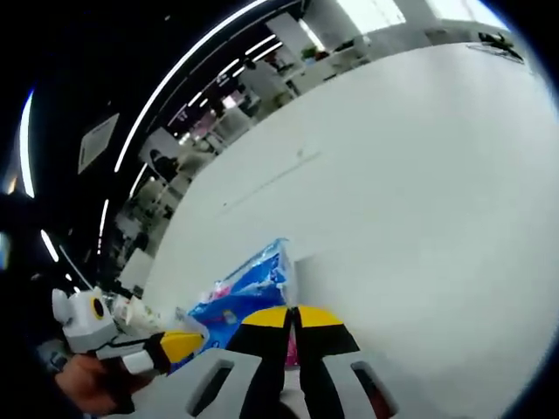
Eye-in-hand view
Tell me the distance from the viewpoint to pixel [371, 236].
0.158 m
camera to pixel [314, 60] distance pls
2.301 m
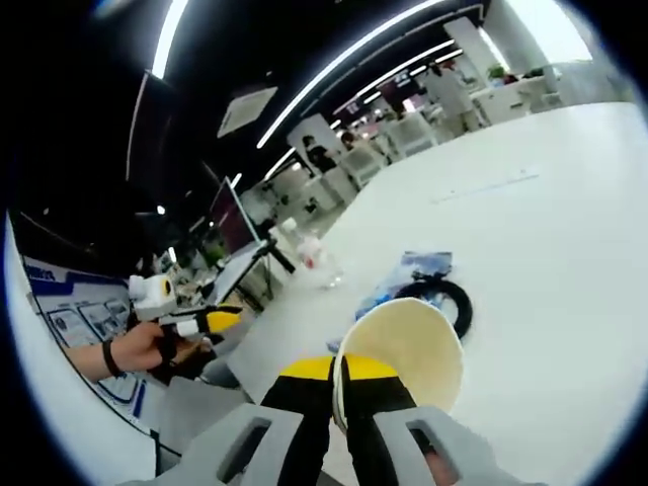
Tell me the distance from the viewpoint to pixel [340, 286].
0.476 m
camera to pixel [359, 215] distance pls
0.771 m
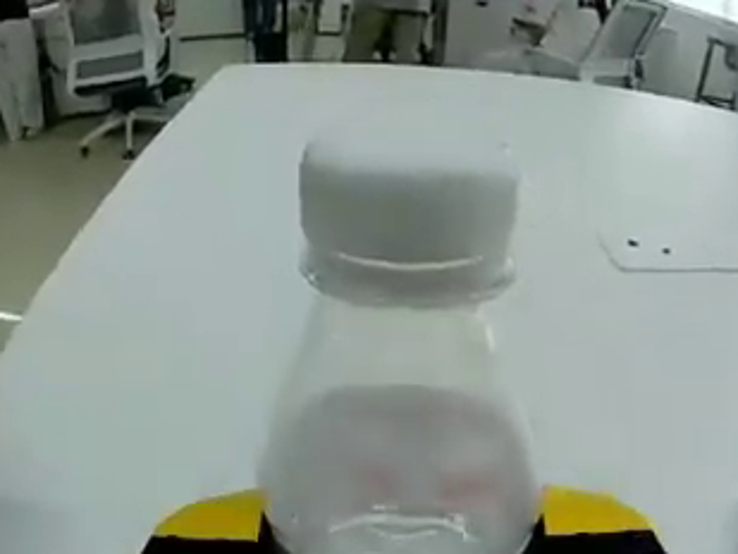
Tell me the distance from the viewpoint to pixel [357, 297].
0.066 m
camera to pixel [550, 302] distance pls
0.334 m
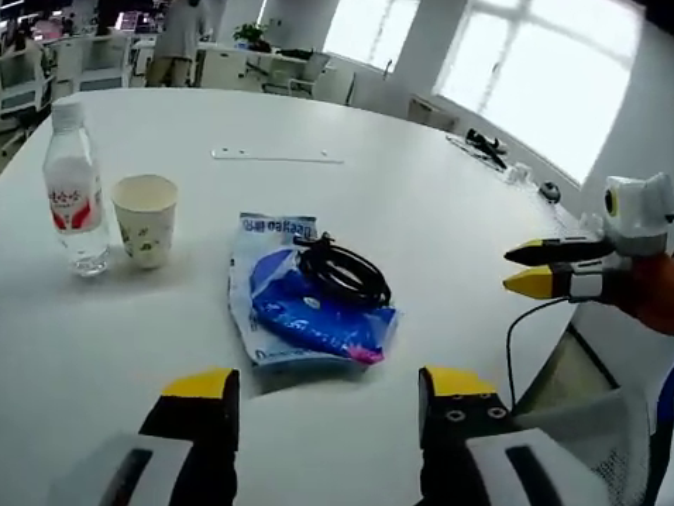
Tell me the distance from the viewpoint to pixel [309, 34].
4.171 m
camera to pixel [513, 107] distance pls
2.053 m
